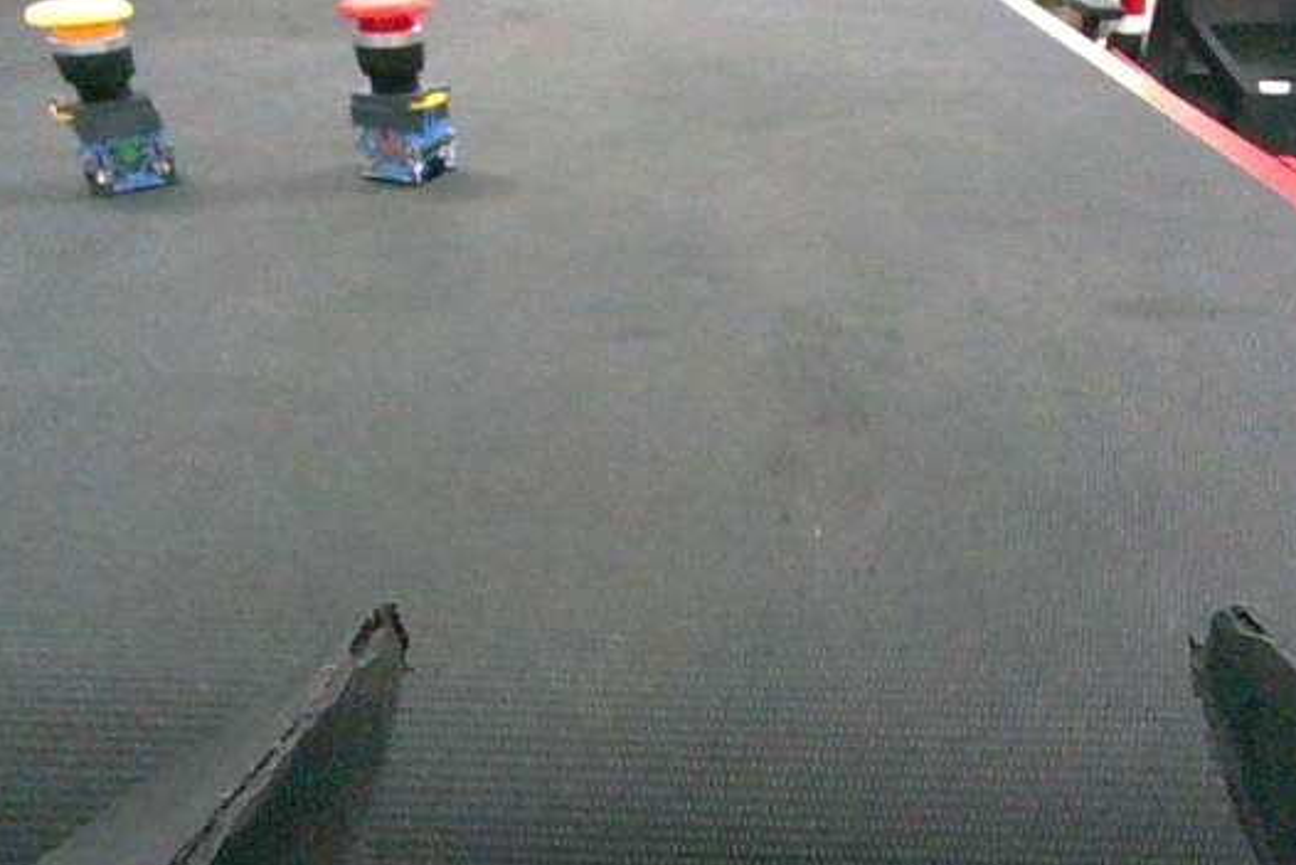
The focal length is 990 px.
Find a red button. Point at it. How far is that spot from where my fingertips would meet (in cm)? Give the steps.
Where the fingertips would meet: pixel (793, 637), depth: about 10.1 cm
Red button: pixel (388, 11), depth: about 42.1 cm
Forward = object depth - fingertip depth = 42.1 - 10.1 = 32.0 cm
Right of the fingertips: about -14.4 cm
Down from the fingertips: about -19.5 cm
Total distance = sqrt(forward^2 + right^2 + down^2) = sqrt(32.0^2 + (-14.4)^2 + (-19.5)^2) = 40.1 cm
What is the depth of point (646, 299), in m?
0.36
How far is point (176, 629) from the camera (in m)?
0.22
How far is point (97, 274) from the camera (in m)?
0.37
